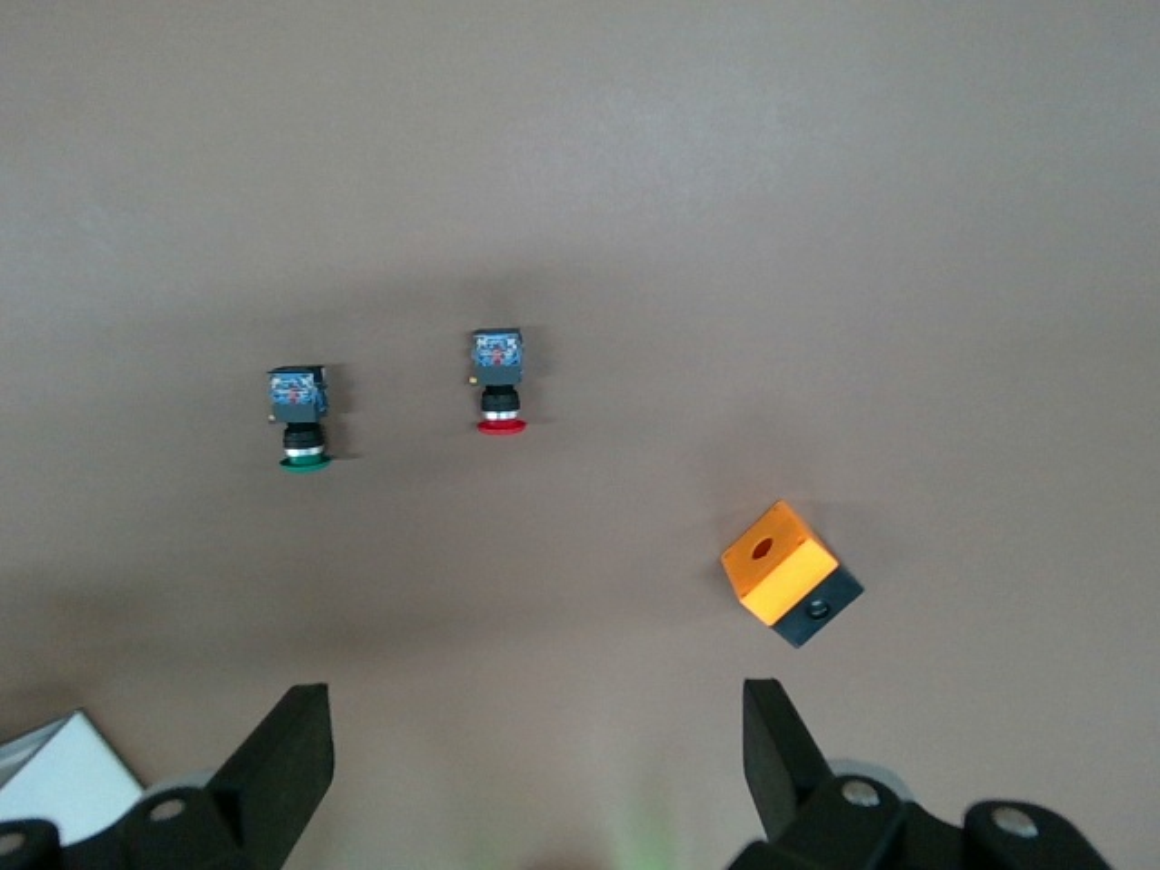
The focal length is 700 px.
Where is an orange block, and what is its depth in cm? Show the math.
Position in the image: (780, 560)
Opposite edges: (740, 597), (811, 531)
Apparent size = √((811 − 740)² + (597 − 531)²) = 97 px
Physical size ≈ 7.4 cm
Depth = focal length × physical size / apparent size = 700 × 7.4 / 97 = 53.4 cm
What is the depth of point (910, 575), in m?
0.610
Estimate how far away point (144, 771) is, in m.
0.650
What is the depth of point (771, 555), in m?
0.538
